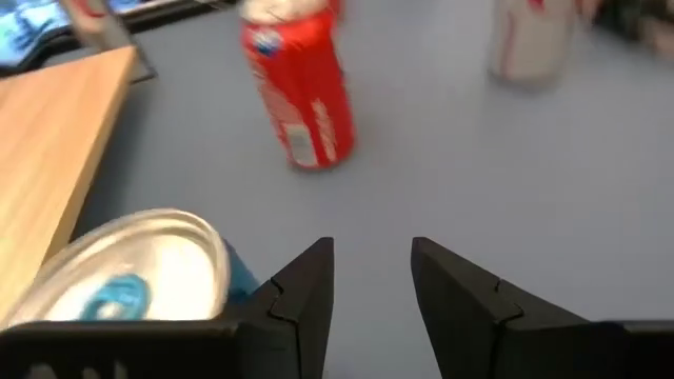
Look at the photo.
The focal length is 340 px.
Identify the one closer to the camera: the point at column 567, row 266 or the point at column 578, row 106. -> The point at column 567, row 266
Tell me how much more distant the point at column 72, row 73 is than the red can @ column 298, row 94. Roughly is fine. -> About 0.18 meters
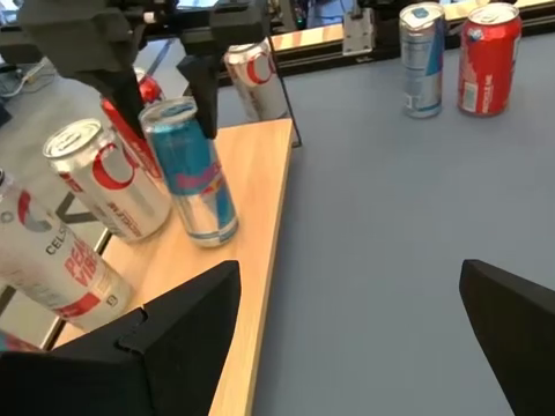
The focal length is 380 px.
Identify the one closer to the camera: the point at column 171, row 254 or the point at column 116, row 335. -> The point at column 116, row 335
Tell me how much more distant the point at column 15, row 142 is than the point at column 215, row 120. Roughly is fine. -> About 2.28 meters
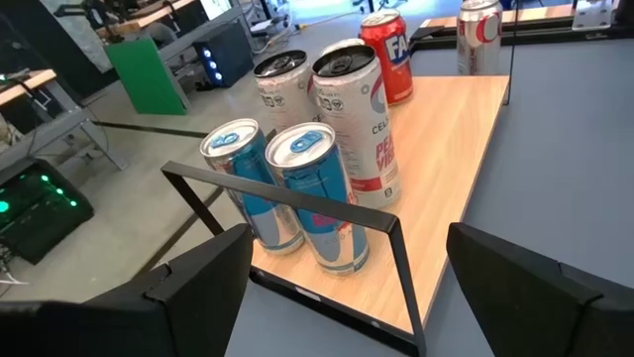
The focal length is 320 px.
Identify the one closer to the camera: the point at column 76, row 245 or the point at column 591, row 219. -> The point at column 591, row 219
Tell me how much more distant the point at column 139, row 247 is than the smooth light-wood shelf @ column 447, row 149. Roughly is fine. -> About 1.53 meters
